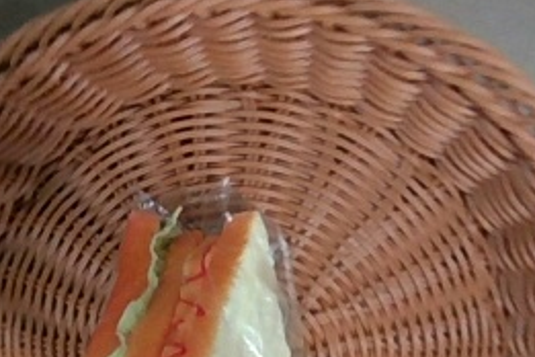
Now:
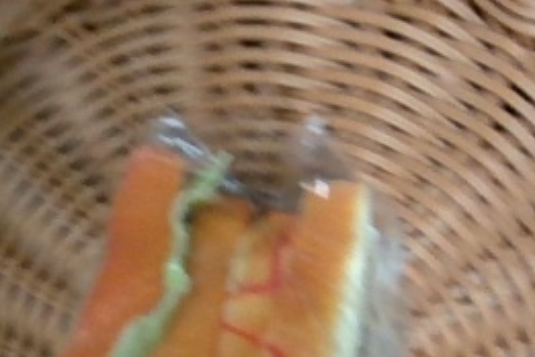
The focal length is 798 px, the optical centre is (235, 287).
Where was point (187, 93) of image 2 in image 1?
[153, 177]
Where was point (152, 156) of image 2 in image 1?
[138, 217]
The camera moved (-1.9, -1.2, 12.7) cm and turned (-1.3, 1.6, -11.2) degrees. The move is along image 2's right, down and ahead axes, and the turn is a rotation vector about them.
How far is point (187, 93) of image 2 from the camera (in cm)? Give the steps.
Same point in image 1: (153, 177)
Lens distortion: small
With the camera's turn undone = (153, 177) rotated by (1.3, -1.6, 11.2) degrees = (155, 142)
Disparity in y = 142 - 93 = 49 px
Pixels from centre = 142 - 287 = -145 px
Depth = (focal length * move down - pixels from centre * move ahead) / disparity = (798 * (-1.2) - (-145) * 12.7) / 49 = (-957.6 - (-1841.5)) / 49 = 883.9 / 49 = 18.0 cm
